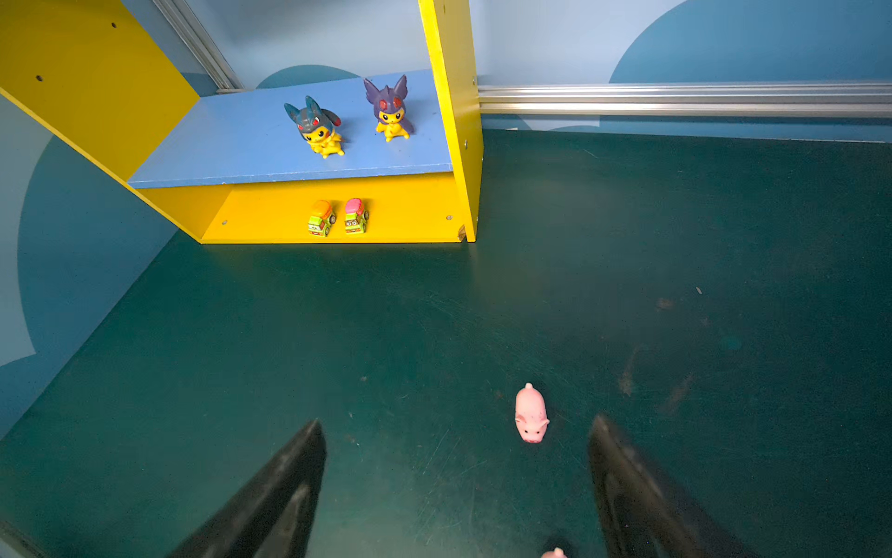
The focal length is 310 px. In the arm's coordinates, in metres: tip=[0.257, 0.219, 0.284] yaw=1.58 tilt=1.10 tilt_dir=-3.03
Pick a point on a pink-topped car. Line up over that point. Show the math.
Pink-topped car: at (357, 216)
Going straight down, the gripper lands at: (498, 484)
Offset right in the picture ≈ -0.191 m
Offset up in the picture ≈ 0.327 m
Picture right, in the arm's axes = (cos(yaw), sin(yaw)) = (cos(1.58), sin(1.58)) = (-0.009, 1.000)
Picture up, in the arm's axes = (-sin(yaw), cos(yaw)) = (-1.000, -0.009)
Move = offset right · picture right + offset up · picture up = -0.191 · (-0.009, 1.000) + 0.327 · (-1.000, -0.009) = (-0.325, -0.194) m
Goal = tip + move = (0.257, 0.219) + (-0.325, -0.194) = (-0.068, 0.025) m
Length of the move = √((-0.325)² + (-0.194)²) = 0.378 m
Lined up before moving (within 0.02 m)? 0.378 ≥ 0.02, so no
